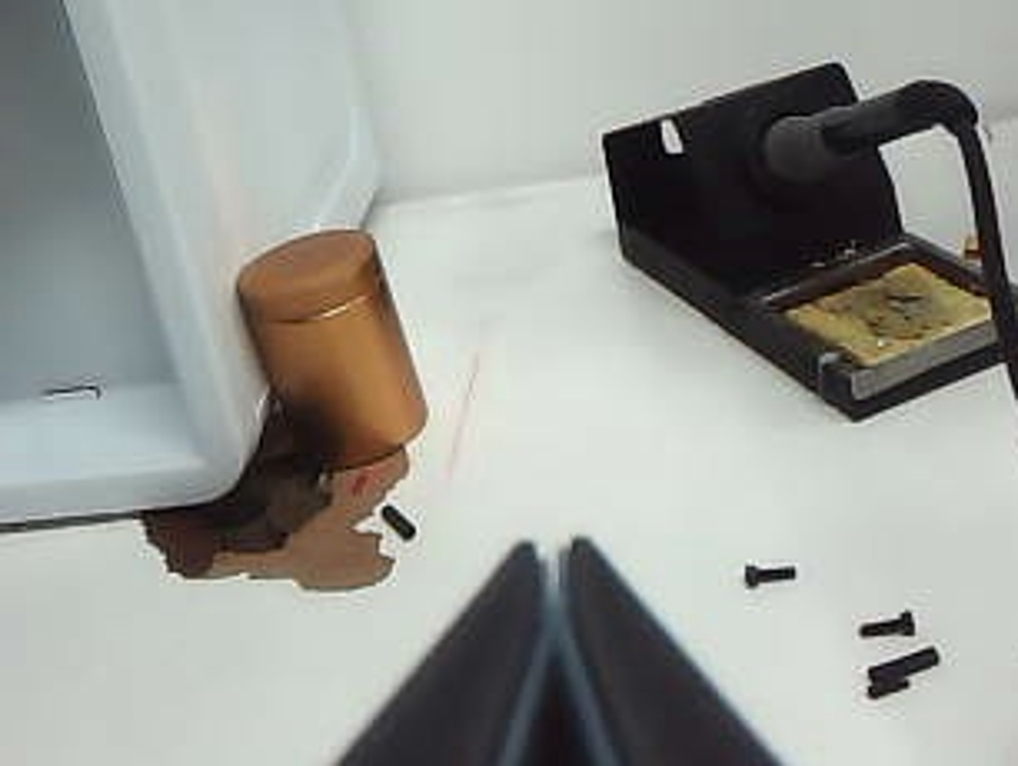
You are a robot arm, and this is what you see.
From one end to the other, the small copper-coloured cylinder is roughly 7.8 centimeters.
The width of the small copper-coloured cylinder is 4.6 centimeters.
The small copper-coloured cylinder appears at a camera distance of 47.6 centimeters.
